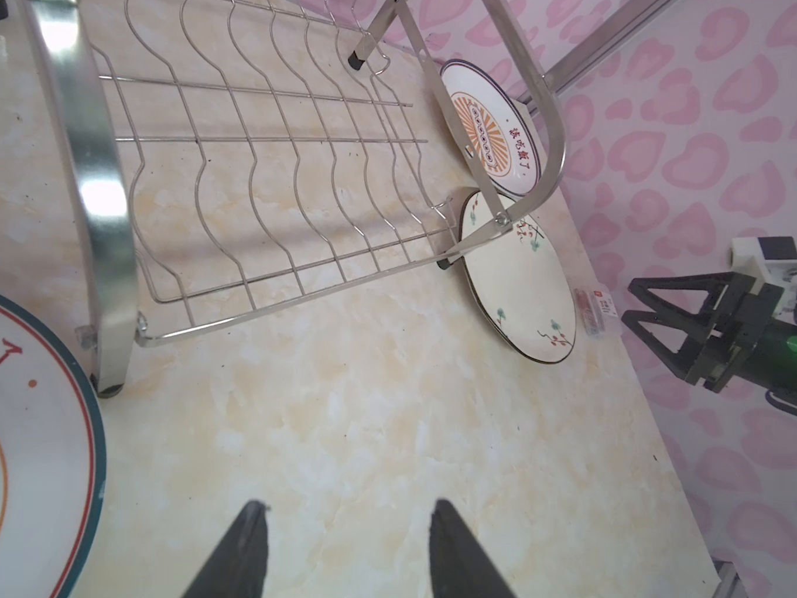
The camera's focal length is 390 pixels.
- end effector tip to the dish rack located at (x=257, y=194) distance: 10 inches
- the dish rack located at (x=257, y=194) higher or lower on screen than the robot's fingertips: higher
